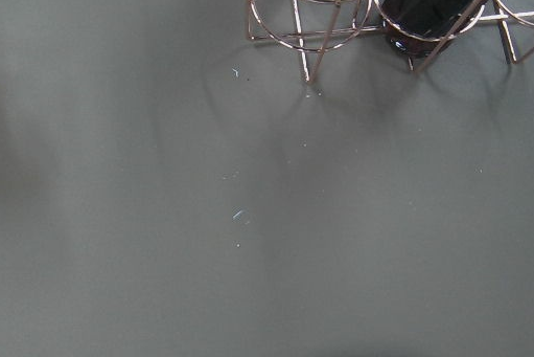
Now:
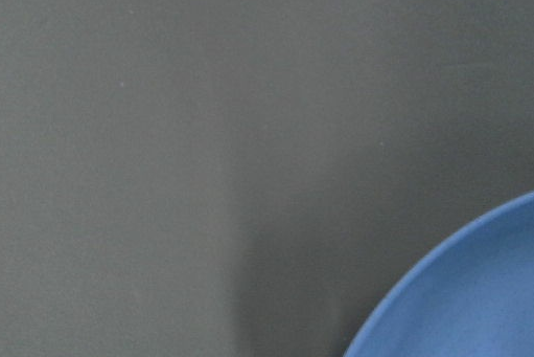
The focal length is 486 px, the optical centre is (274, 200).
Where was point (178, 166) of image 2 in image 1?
out of view
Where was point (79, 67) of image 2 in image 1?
[101, 328]
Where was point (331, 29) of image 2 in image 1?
[226, 305]
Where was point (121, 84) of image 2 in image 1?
[121, 336]
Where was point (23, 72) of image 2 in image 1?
[74, 331]
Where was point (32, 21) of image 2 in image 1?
[80, 305]
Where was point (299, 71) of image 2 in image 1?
[209, 327]
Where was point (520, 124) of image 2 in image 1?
[323, 352]
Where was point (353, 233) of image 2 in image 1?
out of view
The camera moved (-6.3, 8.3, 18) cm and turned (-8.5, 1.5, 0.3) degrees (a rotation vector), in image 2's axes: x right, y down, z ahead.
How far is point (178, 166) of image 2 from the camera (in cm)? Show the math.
In image 1: out of view, so can't triangulate
Estimated depth ≈ 16.3 cm
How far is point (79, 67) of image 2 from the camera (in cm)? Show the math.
In image 1: (101, 328)
Lens distortion: small
Without the rotation = (101, 328) rotated by (8.5, -1.5, -0.3) degrees = (92, 255)
Shift in y = 255 − 67 = 188 px
Pixels from centre = 255 − 200 = 55 px
Depth = (focal length × move down − pixels from centre × move ahead) ÷ shift = (486 × 8.3 − 55 × 18) ÷ 188 = (4033.8 − 990) ÷ 188 = 3043.8 ÷ 188 = 16.2 cm
